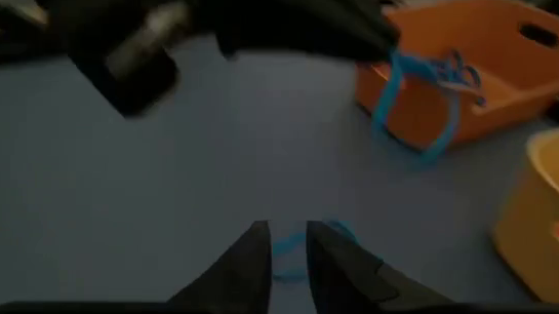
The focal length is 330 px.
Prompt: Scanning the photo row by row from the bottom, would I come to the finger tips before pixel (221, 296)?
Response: no

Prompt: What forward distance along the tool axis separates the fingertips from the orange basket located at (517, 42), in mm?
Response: 292 millimetres

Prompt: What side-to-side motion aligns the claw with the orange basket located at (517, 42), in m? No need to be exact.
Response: right by 0.27 metres

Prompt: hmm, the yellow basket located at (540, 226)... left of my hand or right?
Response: right

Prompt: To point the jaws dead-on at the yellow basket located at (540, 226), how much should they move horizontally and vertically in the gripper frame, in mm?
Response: right by 150 millimetres and down by 37 millimetres

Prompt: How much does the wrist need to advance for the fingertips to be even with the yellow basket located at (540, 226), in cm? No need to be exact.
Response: 7 centimetres

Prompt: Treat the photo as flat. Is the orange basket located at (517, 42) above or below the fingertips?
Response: above

